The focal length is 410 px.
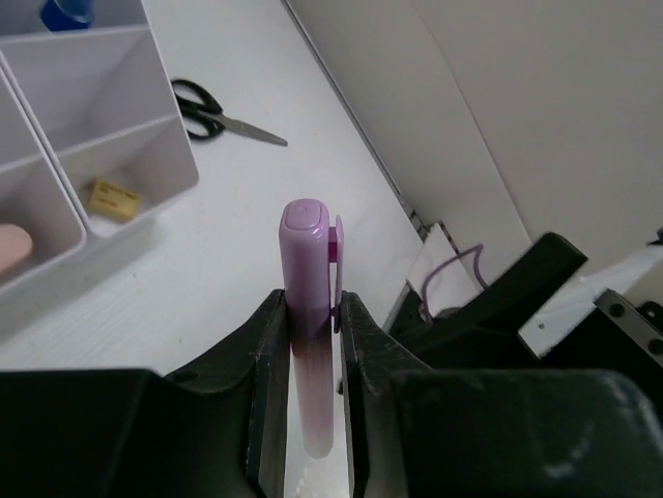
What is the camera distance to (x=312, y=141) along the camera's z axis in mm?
549

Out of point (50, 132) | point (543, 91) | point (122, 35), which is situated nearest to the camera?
point (122, 35)

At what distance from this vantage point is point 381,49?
0.651m

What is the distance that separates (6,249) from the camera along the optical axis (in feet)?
0.732

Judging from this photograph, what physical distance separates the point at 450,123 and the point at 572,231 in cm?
28.1

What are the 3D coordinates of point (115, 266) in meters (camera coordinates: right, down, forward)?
(-0.167, 0.009, 0.308)

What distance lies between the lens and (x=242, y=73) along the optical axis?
48.4 centimetres

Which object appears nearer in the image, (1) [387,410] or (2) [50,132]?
(1) [387,410]

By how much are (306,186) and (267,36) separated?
218mm

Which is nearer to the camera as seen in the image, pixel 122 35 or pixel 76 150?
pixel 76 150

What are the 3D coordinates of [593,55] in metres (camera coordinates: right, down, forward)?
(0.357, -0.275, 0.554)

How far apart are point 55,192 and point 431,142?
0.598 metres

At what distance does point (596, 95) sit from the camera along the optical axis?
577 mm

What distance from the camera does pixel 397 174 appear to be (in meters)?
0.747

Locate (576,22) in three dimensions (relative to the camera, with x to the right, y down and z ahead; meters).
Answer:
(0.327, -0.313, 0.541)

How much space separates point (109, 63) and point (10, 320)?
0.176m

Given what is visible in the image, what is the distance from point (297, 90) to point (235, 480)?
1.848ft

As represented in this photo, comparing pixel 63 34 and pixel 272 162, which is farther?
pixel 272 162

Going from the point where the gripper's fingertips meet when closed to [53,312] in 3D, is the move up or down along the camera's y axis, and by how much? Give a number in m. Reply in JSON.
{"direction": "down", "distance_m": 0.023}

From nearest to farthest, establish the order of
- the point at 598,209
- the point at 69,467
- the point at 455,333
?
the point at 69,467, the point at 455,333, the point at 598,209

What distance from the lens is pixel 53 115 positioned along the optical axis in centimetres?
28.6

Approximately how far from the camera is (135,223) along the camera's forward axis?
0.258 meters

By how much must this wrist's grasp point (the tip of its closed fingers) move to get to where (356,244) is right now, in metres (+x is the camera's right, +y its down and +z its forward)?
(0.036, -0.031, 0.406)

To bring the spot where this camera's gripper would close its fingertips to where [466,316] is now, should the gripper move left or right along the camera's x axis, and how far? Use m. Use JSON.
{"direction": "right", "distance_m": 0.067}

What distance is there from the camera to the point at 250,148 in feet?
1.495

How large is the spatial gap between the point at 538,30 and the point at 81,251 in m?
0.626

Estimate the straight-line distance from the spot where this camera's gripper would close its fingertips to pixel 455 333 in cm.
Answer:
7.3
